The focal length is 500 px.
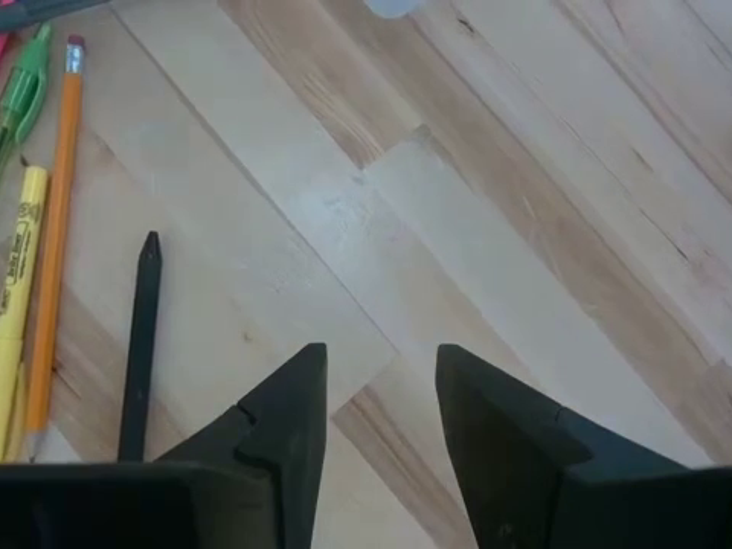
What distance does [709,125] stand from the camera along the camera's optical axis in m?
0.295

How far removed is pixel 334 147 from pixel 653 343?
0.192 metres

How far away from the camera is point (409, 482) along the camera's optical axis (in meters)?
0.225

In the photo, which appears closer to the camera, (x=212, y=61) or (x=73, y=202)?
(x=73, y=202)

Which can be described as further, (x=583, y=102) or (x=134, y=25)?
(x=583, y=102)

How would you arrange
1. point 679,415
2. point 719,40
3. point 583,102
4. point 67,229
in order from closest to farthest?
point 67,229 → point 679,415 → point 583,102 → point 719,40

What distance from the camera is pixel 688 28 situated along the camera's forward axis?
1.001 feet

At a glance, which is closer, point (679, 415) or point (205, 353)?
point (205, 353)

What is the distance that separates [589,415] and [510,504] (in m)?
0.200

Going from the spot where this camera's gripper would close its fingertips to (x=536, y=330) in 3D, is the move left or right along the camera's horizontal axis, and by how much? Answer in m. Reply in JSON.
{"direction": "right", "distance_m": 0.080}

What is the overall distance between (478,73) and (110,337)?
227 mm

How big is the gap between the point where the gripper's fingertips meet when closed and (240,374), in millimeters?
127

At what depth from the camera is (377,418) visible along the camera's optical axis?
8.96 inches

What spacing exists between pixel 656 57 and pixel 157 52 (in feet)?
0.909

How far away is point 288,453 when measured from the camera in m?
0.063

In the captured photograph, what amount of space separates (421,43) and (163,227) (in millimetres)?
165

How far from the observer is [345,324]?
0.232 metres

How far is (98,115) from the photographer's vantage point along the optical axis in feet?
0.739

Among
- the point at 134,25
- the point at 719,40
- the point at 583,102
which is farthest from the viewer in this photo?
the point at 719,40

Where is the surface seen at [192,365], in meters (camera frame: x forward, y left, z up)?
(0.215, 0.077, -0.040)

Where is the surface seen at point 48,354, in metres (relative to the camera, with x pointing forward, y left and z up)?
(0.199, 0.133, -0.034)

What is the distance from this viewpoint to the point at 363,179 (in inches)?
9.71

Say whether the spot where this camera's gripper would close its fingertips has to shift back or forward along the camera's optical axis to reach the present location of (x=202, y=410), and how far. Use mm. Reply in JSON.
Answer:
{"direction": "forward", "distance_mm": 103}

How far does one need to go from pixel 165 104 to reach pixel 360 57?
10.2 centimetres

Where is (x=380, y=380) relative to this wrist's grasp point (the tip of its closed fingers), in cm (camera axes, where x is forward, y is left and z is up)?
(12.1, -0.2, -3.0)

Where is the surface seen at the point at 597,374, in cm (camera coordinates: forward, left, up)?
(25.3, -11.5, -5.0)

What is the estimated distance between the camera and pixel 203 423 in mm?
212
